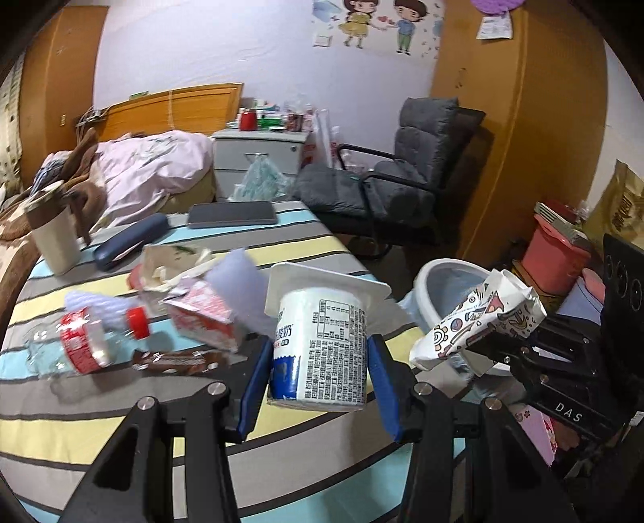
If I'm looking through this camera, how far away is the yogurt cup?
Roughly 10.2 centimetres.
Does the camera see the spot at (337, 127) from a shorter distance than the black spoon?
I don't see any black spoon in this image.
